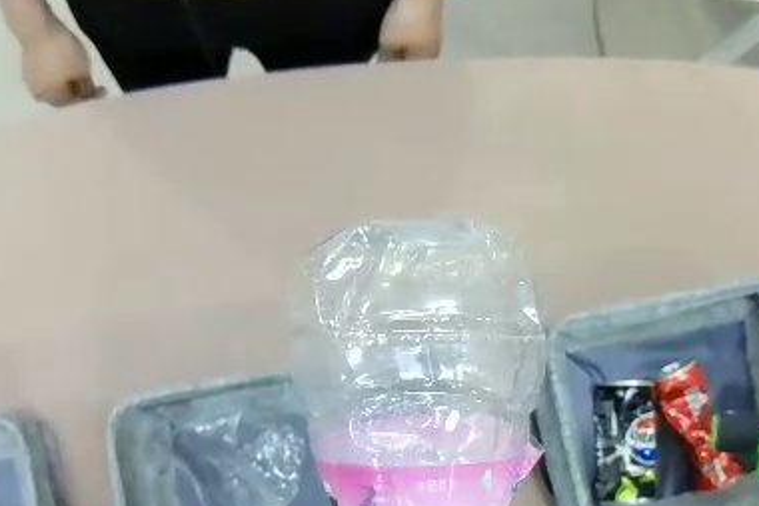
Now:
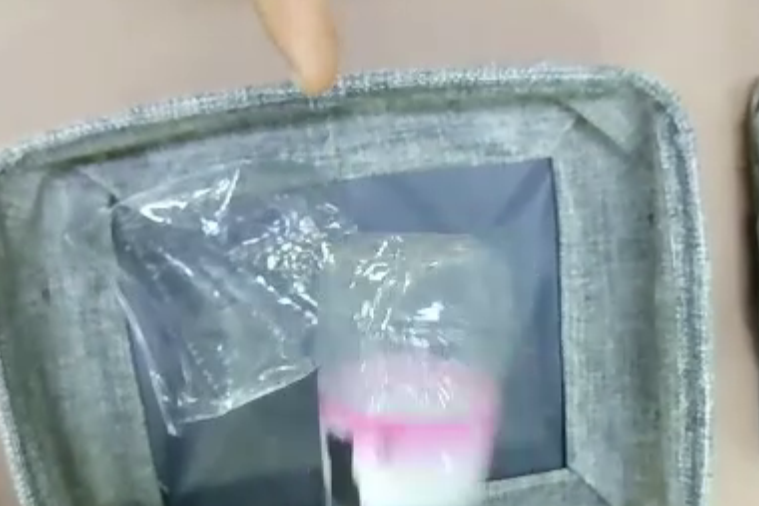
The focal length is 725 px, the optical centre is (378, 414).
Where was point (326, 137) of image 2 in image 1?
[283, 391]
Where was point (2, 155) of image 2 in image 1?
[128, 401]
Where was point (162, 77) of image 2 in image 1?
[194, 356]
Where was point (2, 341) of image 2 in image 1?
[124, 494]
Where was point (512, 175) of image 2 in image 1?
hidden
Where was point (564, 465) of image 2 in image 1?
out of view
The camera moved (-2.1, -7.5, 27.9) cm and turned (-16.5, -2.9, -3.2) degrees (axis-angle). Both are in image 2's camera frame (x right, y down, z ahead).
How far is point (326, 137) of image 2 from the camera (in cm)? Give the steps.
Same point in image 1: (283, 391)
Lens distortion: too large to triangulate
Depth by eye ~ 30.5 cm
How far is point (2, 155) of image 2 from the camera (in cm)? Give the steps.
Same point in image 1: (128, 401)
Lens distortion: too large to triangulate
Depth by eye ~ 22.6 cm
